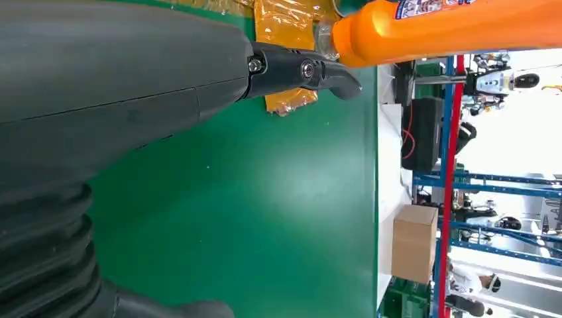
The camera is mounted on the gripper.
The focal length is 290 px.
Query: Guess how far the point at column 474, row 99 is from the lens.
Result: approx. 3.51 m
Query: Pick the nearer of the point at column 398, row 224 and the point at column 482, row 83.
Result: the point at column 398, row 224
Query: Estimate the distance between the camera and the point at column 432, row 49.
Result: approx. 0.34 m
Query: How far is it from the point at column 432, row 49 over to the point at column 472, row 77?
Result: approx. 3.70 m
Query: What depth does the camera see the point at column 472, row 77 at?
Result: approx. 3.32 m
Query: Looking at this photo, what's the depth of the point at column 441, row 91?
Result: approx. 2.19 m
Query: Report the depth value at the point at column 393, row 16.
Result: approx. 0.35 m
